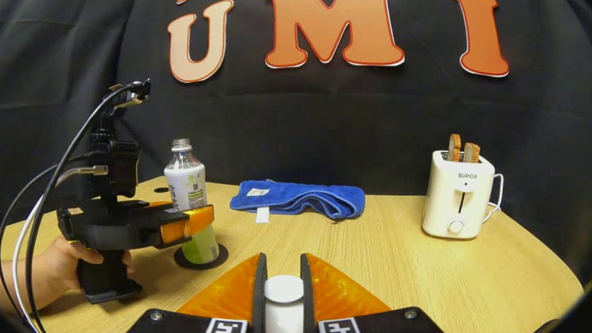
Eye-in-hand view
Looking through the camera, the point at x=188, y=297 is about 24.5 cm away.
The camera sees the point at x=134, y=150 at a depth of 20.7 cm.
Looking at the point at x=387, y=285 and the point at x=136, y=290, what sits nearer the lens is the point at x=136, y=290.
